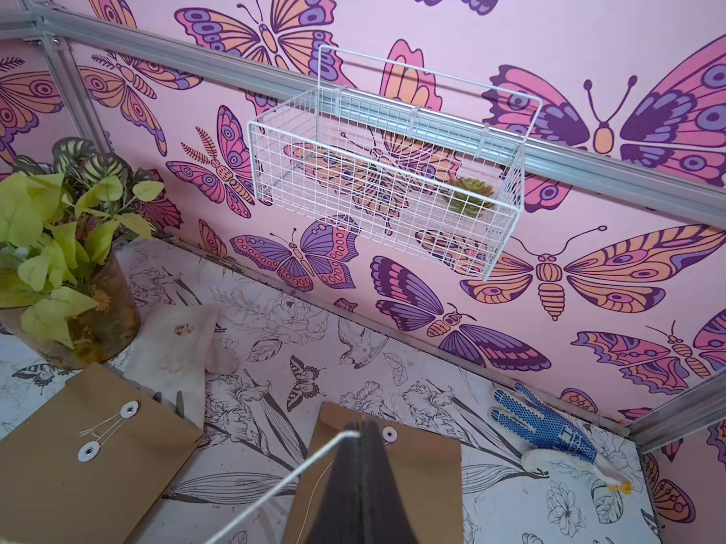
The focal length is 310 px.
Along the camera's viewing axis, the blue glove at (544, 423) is 54.2cm out.
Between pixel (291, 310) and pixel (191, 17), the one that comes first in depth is pixel (191, 17).
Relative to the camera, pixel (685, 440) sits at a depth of 52.3cm.
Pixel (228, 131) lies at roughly 52.8cm from the camera.
